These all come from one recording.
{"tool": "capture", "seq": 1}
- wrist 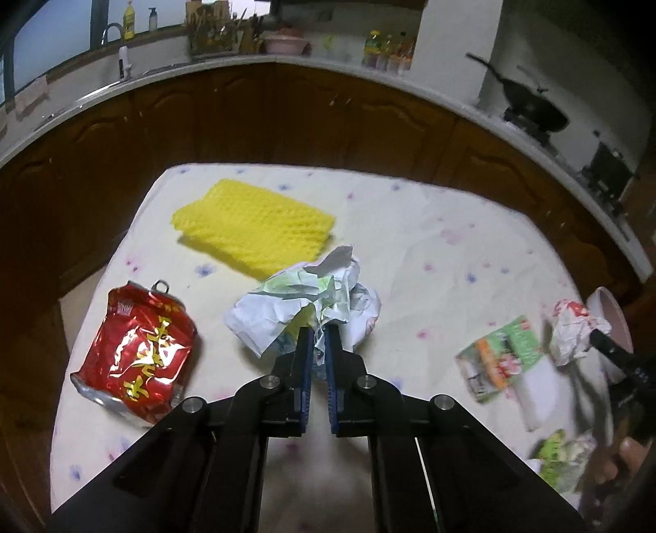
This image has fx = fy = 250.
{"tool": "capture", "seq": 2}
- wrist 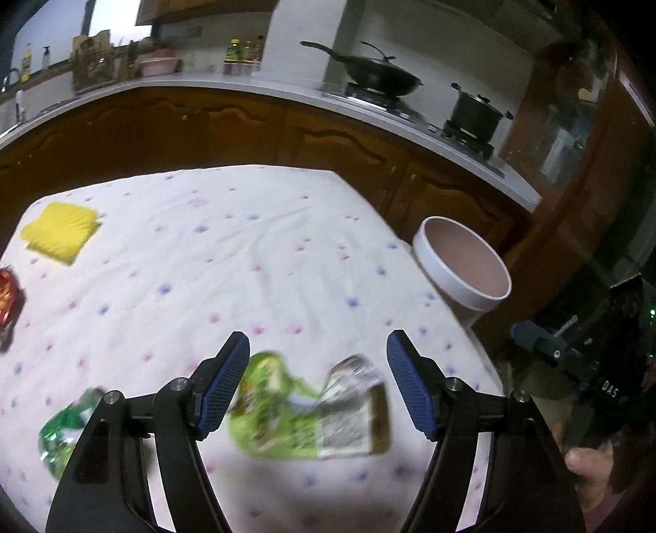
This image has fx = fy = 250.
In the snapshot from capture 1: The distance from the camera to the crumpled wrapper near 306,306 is 12.2 cm.
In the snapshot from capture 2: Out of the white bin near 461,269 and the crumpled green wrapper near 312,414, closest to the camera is the crumpled green wrapper.
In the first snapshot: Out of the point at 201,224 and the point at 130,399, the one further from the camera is the point at 201,224.
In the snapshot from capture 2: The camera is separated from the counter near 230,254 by 27.9 cm.
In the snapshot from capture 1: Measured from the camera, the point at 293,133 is 110.3 cm away.
